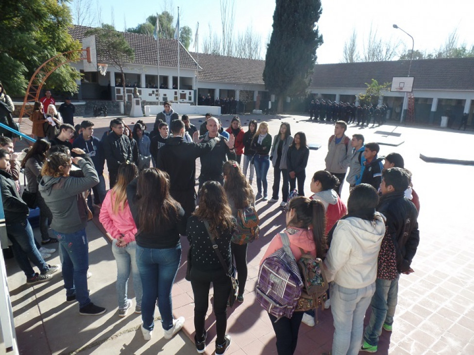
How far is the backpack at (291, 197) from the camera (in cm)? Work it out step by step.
Opposite edges: (297, 190), (284, 207)
Real span ≈ 28.2 cm
Span in pixels = √((297 - 284)² + (207 - 190)²) = 21 px
Focal length ≈ 330 px
Distance from the camera = focal length · real span / span in pixels = 330 · 28.2 / 21 = 443.1 cm
